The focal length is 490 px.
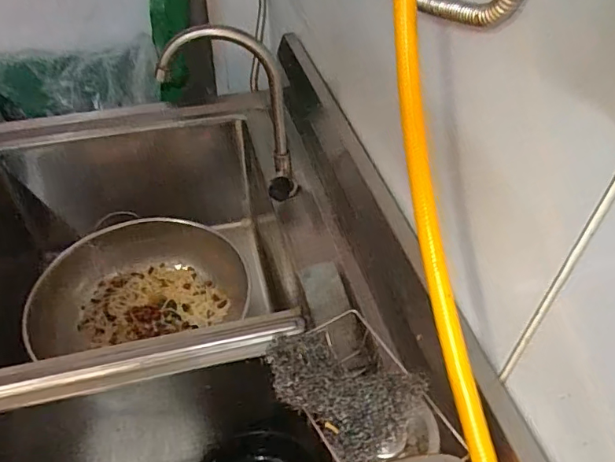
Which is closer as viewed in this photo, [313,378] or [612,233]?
[612,233]

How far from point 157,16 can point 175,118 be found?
0.275m

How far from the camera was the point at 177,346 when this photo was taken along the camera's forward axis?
56.9cm

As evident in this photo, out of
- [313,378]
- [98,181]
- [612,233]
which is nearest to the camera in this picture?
[612,233]

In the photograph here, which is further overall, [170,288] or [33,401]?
[170,288]

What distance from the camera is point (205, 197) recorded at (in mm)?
1028

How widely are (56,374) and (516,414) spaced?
0.464 meters

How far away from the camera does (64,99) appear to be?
112.4 cm

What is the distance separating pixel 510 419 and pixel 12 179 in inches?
33.07

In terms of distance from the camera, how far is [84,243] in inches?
35.74

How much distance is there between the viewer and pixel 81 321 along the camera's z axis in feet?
2.944

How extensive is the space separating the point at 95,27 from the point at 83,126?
0.388 meters

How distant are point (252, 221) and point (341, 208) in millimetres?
341

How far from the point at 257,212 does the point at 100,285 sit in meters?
0.346

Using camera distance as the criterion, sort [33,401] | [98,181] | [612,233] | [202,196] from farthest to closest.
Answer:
1. [202,196]
2. [98,181]
3. [33,401]
4. [612,233]

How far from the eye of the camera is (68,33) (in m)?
1.102

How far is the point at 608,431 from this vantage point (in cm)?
32.9

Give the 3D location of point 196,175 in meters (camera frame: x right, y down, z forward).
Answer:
(-0.224, -0.113, 0.985)

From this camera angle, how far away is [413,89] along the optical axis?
0.398m

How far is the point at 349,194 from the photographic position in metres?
0.755

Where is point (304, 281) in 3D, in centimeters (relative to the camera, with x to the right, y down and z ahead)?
(-0.4, 6.5, 63.3)

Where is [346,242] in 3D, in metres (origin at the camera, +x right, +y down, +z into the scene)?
(0.064, 0.018, 0.814)

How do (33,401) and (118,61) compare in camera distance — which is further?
(118,61)
